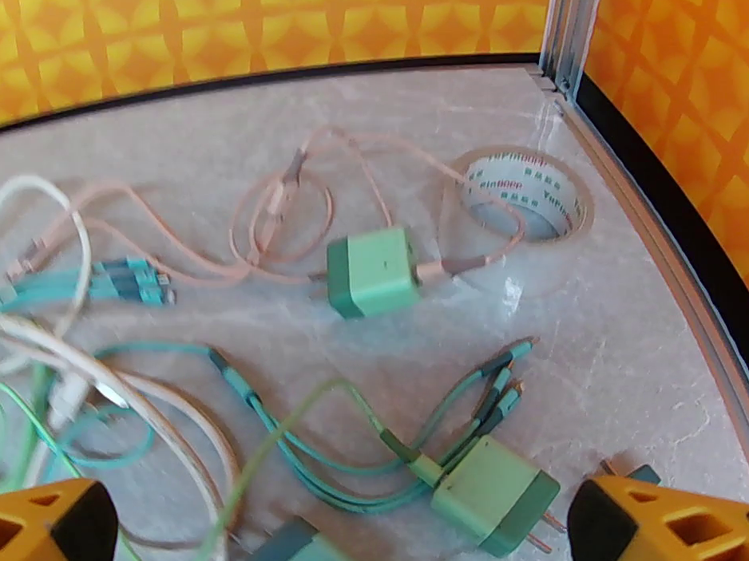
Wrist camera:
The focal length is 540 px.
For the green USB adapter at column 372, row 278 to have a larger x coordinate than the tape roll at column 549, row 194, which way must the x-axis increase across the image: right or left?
left
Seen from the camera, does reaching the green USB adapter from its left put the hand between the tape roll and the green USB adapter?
no
